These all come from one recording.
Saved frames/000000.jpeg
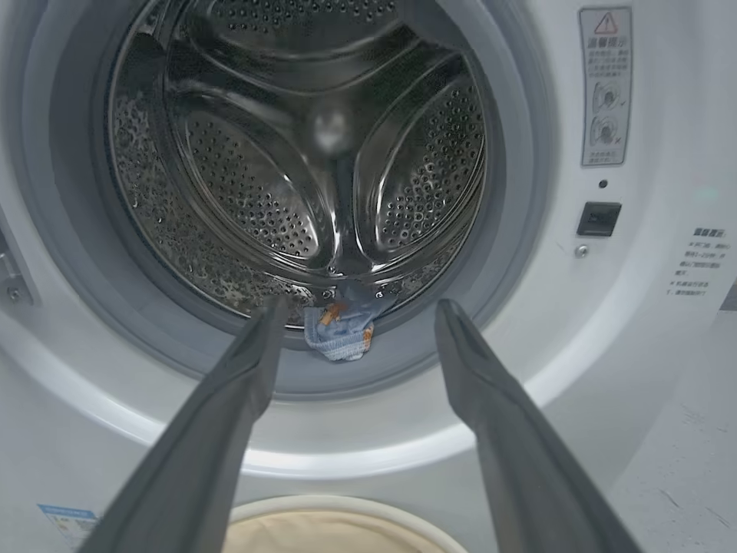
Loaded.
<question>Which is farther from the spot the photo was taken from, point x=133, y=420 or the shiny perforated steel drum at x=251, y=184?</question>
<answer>Of point x=133, y=420 and the shiny perforated steel drum at x=251, y=184, the camera is farther from the shiny perforated steel drum at x=251, y=184.</answer>
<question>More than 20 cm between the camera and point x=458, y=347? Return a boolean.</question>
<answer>false</answer>
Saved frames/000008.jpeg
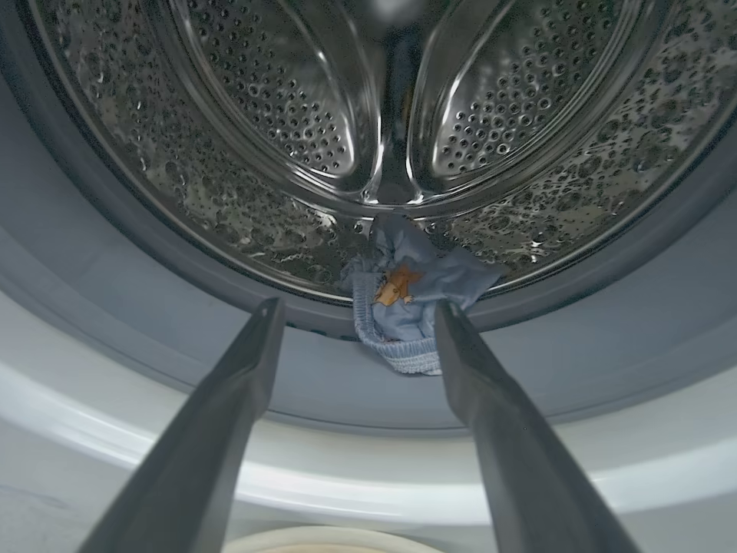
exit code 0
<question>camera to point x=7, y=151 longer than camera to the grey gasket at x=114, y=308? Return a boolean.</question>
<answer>false</answer>
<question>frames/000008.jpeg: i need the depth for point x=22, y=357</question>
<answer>Along the camera's viewing axis, point x=22, y=357 is 18.1 cm out.</answer>
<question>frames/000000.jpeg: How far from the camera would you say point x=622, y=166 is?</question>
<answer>Point x=622, y=166 lies at roughly 21.2 cm from the camera.</answer>
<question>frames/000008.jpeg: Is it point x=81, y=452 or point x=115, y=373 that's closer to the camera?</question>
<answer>Between point x=115, y=373 and point x=81, y=452, the nearer to the camera turns out to be point x=115, y=373.</answer>
